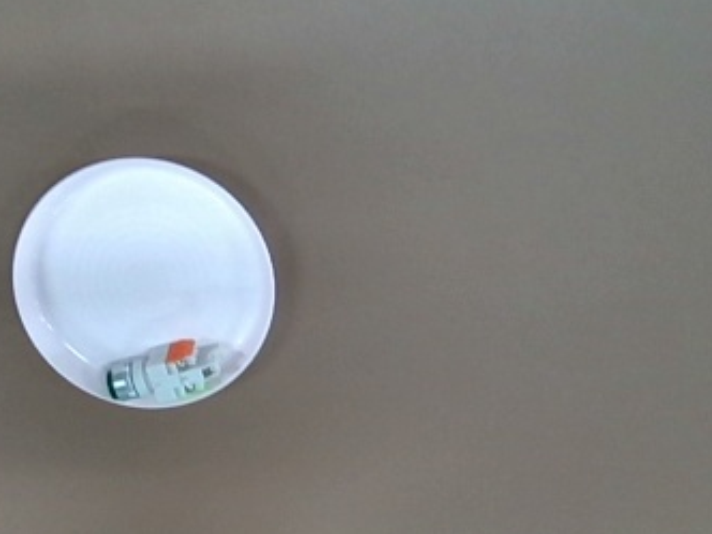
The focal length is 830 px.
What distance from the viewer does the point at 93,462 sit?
2.055ft

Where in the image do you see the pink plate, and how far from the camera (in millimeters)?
(142, 269), 577 millimeters

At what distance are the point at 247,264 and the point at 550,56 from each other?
0.236m

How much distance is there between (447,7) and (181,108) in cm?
17.9

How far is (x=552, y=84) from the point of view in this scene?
0.564 meters

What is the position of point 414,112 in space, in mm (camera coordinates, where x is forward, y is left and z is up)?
(563, -36, 99)

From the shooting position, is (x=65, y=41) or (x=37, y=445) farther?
(x=37, y=445)

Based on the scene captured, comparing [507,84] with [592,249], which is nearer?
[507,84]

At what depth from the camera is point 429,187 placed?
0.579m

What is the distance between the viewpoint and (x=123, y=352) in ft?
1.949

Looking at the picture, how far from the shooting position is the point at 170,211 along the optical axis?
0.565 meters

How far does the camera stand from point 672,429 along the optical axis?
2.121ft

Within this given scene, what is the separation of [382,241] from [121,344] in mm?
203

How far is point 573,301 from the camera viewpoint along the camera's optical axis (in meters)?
0.610

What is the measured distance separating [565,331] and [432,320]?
9.5 cm

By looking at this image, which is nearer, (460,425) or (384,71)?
(384,71)

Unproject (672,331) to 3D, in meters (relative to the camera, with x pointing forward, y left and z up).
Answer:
(0.621, -0.223, -0.048)

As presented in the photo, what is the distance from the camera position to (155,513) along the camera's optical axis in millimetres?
643
